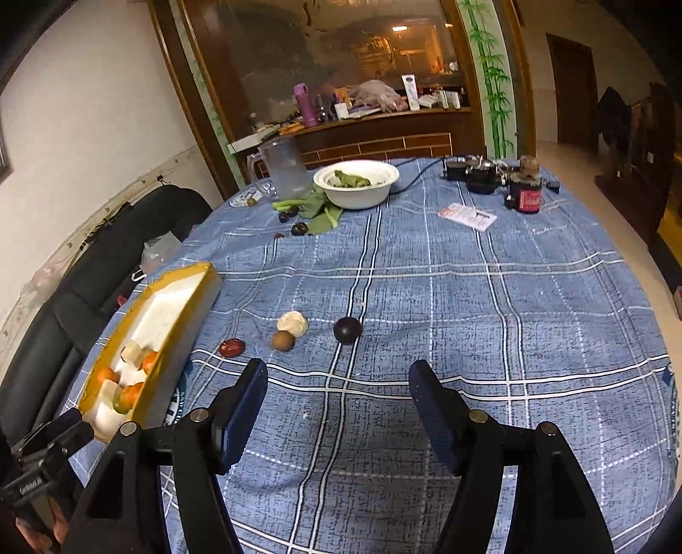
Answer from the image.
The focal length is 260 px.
what is distance of point 265,210 to the camera
Round it.
Its depth is about 22 inches.
depth from camera for point 452,90
Round it.
It's about 31 inches away.
Please tell me the depth of point 536,285 as seen from the camera. Round it.
About 9 inches.
For this image, determine the depth of point 237,295. Round it.
14 inches or so.
